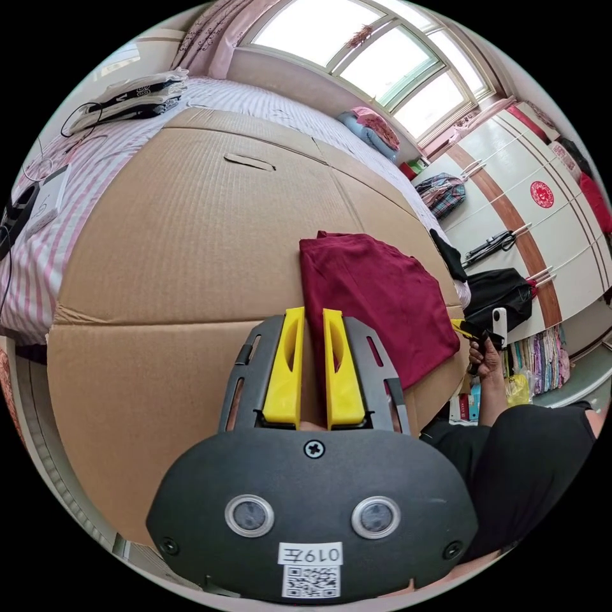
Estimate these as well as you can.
As far as I can tell, the point at (215, 218) is 31.6 cm from the camera.
Between the point at (414, 171) and the point at (163, 236), the nearer to the camera turns out to be the point at (163, 236).
The point at (460, 306) and the point at (367, 282) differ in depth, and the closer of them is the point at (367, 282).
The estimated depth of the point at (422, 234) from the camera is 110.6 cm.
The estimated depth of the point at (324, 235) from the camera is 42.9 cm.
